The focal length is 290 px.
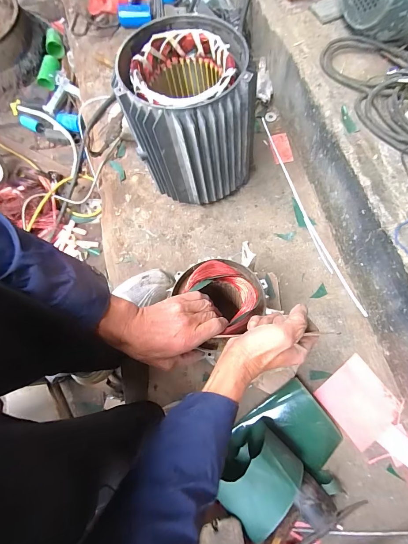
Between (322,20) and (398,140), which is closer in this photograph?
(398,140)

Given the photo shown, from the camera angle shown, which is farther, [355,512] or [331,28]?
[331,28]

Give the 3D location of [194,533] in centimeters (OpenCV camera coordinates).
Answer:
(-0.8, 23.3, 25.1)

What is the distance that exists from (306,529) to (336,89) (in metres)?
0.827

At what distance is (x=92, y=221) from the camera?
930 mm

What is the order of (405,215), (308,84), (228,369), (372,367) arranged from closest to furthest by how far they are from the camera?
(228,369) → (405,215) → (372,367) → (308,84)

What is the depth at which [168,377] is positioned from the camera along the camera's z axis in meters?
0.562

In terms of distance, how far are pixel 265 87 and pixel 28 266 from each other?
749mm

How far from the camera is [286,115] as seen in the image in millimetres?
744

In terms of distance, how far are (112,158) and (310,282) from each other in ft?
2.095

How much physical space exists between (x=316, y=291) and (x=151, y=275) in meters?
0.358

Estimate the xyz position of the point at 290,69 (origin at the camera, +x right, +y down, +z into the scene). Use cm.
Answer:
(20.7, -47.5, 66.7)

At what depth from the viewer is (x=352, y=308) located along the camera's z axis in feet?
1.935

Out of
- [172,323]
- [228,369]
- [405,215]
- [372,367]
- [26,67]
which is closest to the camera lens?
[228,369]

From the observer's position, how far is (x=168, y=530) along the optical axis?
0.242m

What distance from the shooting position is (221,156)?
577 mm

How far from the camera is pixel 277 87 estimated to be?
76.8 cm

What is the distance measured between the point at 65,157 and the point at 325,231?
2.940 feet

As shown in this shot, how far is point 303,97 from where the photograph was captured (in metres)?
0.636

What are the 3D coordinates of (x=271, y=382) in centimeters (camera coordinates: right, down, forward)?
(13.5, 21.6, 54.3)

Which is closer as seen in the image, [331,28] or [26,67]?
[331,28]

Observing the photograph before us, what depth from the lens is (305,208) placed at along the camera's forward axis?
26.95 inches

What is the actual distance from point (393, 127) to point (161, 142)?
0.435 metres
